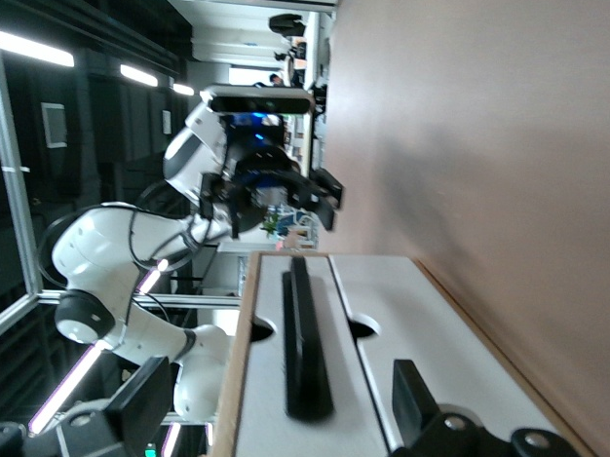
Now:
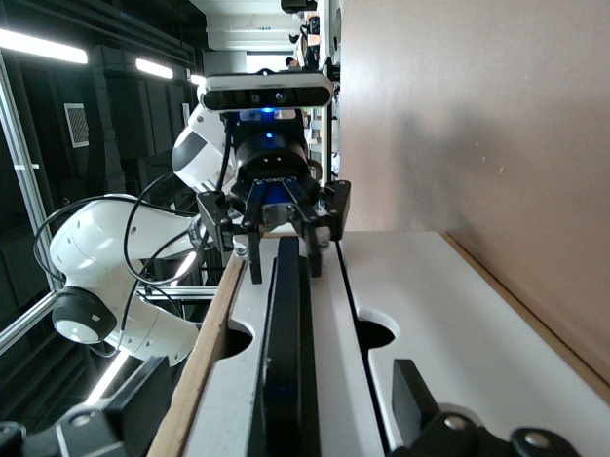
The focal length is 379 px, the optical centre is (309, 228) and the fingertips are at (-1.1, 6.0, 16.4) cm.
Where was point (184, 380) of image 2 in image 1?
[232, 358]
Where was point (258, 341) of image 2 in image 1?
[280, 332]
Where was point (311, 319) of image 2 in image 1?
[316, 319]
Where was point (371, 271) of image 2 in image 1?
[356, 285]
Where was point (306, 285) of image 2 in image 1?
[309, 292]
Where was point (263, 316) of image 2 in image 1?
[280, 313]
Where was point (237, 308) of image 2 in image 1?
[258, 307]
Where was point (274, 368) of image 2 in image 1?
[307, 344]
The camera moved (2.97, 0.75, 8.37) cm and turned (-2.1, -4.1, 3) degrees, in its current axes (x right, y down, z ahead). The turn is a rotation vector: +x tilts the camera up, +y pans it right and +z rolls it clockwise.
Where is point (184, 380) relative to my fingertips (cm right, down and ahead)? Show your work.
Match in image 1: (232, 358)
Lens distortion: small
With the camera's turn undone = (232, 358) rotated by (2.1, 4.1, -3) degrees = (267, 344)
Shift in x = 267 - 184 = 83 px
Pixels from centre = 267 - 309 = -42 px
Depth = (focal length · move right - pixels from centre · move ahead) / shift = (379 · 2.97 - (-42) · 8.37) / 83 = (1125.63 - (-351.54)) / 83 = 1477.17 / 83 = 17.8 cm
Right of the camera = (x - centre x) · depth / focal length = (184 - 309) · 17.8 / 379 = -5.9 cm
Down from the camera = (y - centre y) · depth / focal length = (380 - 228) · 17.8 / 379 = 7.1 cm
Offset = (right, down, depth) - fingertips = (-5.9, 7.1, 17.8) - (-1.1, 6.0, 16.4) = (-4.8, 1.1, 1.4) cm
Would the fingertips close on that exact spot? maybe
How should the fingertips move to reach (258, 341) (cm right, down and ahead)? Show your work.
Match in image 1: (280, 332)
Lens distortion: small
With the camera's turn undone = (280, 332) rotated by (2.1, 4.1, -3) degrees = (312, 318)
Shift in x = 312 - 258 = 54 px
Pixels from centre = 312 - 309 = 3 px
Depth = (focal length · move right - pixels from centre · move ahead) / shift = (379 · 2.97 - 3 · 8.37) / 54 = (1125.63 - 25.11) / 54 = 1100.52 / 54 = 20.4 cm
Right of the camera = (x - centre x) · depth / focal length = (258 - 309) · 20.4 / 379 = -2.7 cm
Down from the camera = (y - centre y) · depth / focal length = (341 - 228) · 20.4 / 379 = 6.1 cm
Offset = (right, down, depth) - fingertips = (-2.7, 6.1, 20.4) - (-1.1, 6.0, 16.4) = (-1.6, 0.1, 4.0) cm
Would the fingertips close on that exact spot? no
